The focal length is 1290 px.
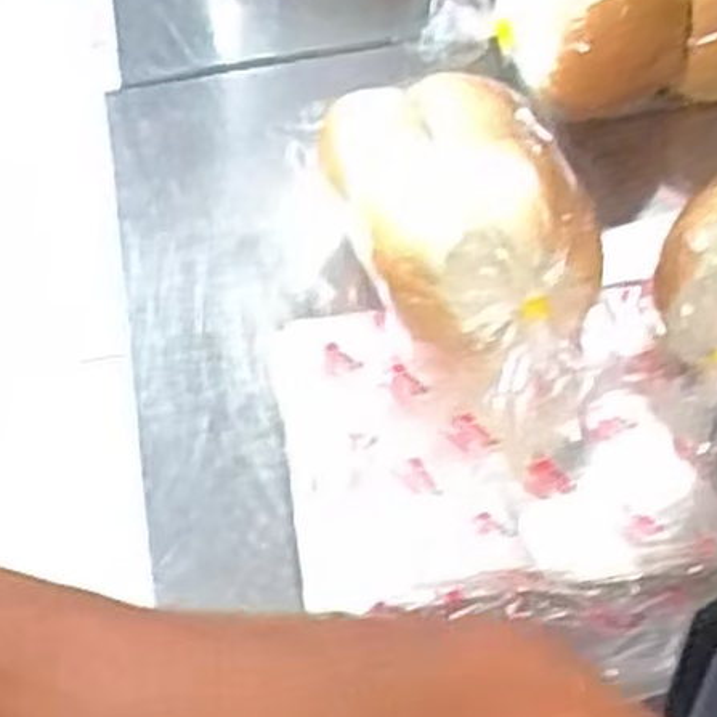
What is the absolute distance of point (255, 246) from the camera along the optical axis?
2.239 ft

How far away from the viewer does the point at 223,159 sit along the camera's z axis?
0.720m

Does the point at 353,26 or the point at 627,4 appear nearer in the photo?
the point at 627,4

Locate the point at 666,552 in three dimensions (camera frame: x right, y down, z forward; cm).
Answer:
(13.4, 8.4, 55.9)

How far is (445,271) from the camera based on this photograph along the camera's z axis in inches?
21.38

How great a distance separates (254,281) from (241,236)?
3.0cm

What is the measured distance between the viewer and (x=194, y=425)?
62.4 centimetres

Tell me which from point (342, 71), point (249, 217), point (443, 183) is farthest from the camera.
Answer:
point (342, 71)

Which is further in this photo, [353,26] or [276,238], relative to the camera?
[353,26]

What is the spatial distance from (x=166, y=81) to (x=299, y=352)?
25.1 cm

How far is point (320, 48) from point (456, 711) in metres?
0.648

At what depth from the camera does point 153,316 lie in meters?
0.678

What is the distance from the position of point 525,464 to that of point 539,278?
0.291 ft

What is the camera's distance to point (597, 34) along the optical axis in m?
0.676

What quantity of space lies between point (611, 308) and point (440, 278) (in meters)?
0.145

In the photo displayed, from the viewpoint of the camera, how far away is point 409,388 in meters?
0.605

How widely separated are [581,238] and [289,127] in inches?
7.47

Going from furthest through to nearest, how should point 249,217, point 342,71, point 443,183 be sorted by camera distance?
1. point 342,71
2. point 249,217
3. point 443,183

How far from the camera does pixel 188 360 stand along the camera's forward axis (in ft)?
2.125

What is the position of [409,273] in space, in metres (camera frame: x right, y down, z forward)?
(0.022, -0.037, 0.560)

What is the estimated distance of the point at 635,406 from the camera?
0.586 metres

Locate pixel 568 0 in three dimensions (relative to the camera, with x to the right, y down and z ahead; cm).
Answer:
(11.1, -18.8, 68.7)
